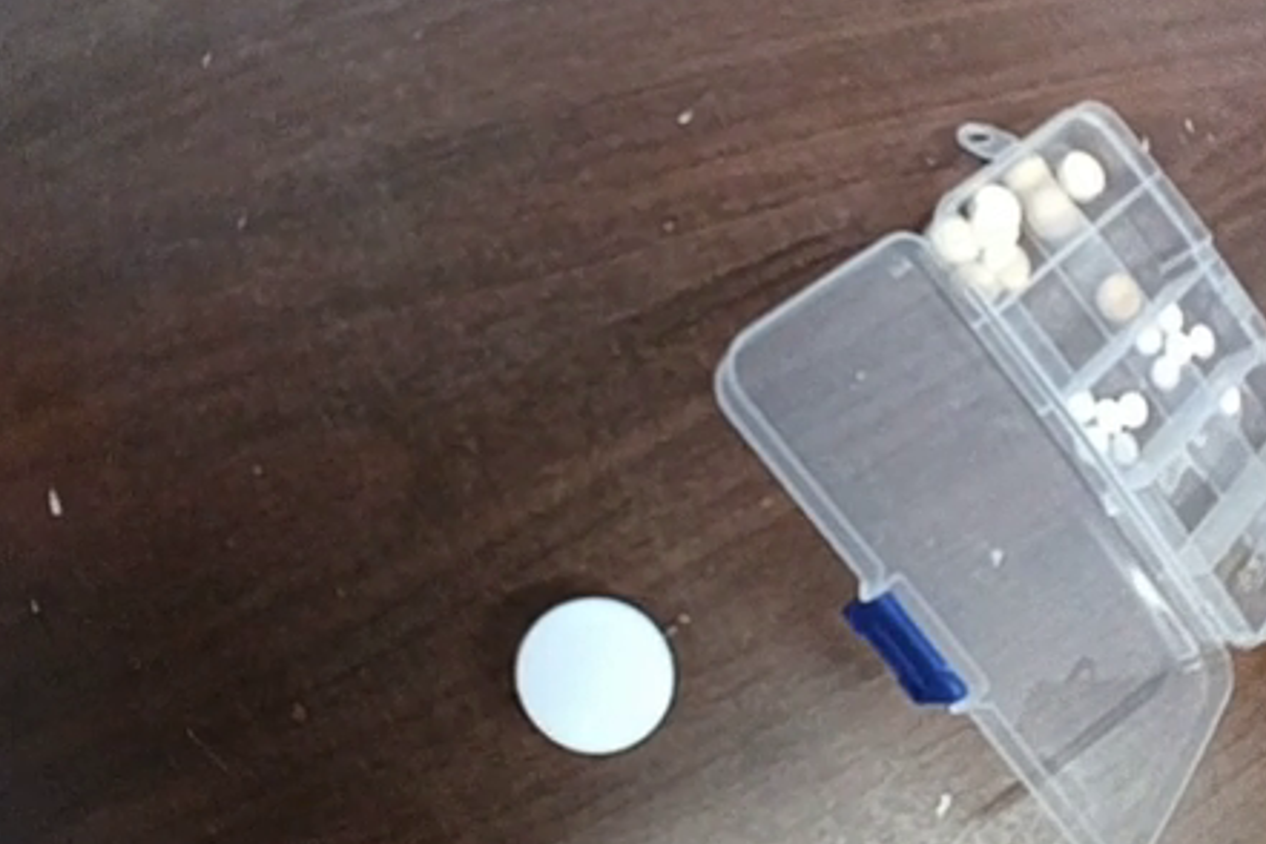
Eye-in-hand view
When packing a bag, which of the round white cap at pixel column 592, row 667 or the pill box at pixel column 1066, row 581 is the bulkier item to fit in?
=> the pill box
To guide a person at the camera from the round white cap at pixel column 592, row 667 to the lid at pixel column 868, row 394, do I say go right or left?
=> right
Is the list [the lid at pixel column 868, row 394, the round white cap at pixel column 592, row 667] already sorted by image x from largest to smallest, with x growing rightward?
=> yes
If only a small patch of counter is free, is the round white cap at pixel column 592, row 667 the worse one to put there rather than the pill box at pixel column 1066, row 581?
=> no
